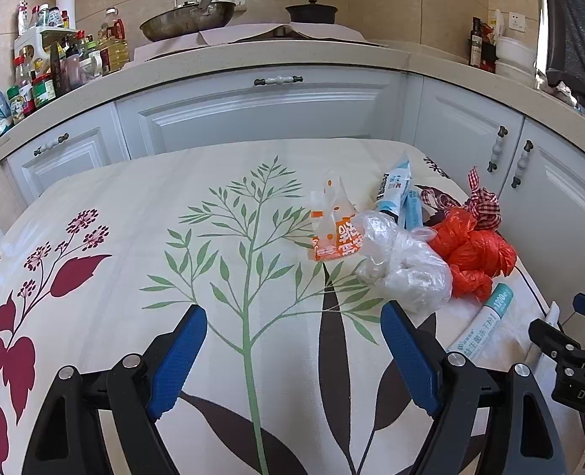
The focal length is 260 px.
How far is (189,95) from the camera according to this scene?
494 mm

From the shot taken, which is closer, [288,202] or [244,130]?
[288,202]

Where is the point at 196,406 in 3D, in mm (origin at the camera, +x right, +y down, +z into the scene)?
(-55, 96, 117)

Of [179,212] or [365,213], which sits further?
[179,212]

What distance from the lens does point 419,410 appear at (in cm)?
11.0

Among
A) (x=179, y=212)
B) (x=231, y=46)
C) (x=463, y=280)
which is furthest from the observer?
(x=231, y=46)

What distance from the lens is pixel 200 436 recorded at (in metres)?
0.103

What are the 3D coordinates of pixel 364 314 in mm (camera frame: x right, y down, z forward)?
(49, 52, 164)

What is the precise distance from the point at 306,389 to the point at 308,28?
86.2 cm

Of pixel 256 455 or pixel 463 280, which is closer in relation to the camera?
pixel 256 455

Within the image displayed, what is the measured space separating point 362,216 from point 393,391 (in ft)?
0.364

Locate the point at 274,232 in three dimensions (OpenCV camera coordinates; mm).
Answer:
(-16, -4, 229)

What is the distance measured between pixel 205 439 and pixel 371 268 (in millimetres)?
148

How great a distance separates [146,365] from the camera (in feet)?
0.227

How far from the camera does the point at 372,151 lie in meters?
0.372

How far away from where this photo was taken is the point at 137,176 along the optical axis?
1.119ft

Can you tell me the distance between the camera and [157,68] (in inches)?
16.24

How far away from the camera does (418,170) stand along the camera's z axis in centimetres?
32.6

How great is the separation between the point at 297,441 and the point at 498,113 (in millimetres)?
679

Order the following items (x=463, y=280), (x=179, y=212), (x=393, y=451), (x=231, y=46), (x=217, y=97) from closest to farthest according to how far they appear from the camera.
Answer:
(x=393, y=451), (x=463, y=280), (x=179, y=212), (x=231, y=46), (x=217, y=97)

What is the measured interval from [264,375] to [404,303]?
0.316 ft

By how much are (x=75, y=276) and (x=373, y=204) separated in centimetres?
32.1

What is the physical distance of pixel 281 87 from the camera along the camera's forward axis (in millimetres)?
558
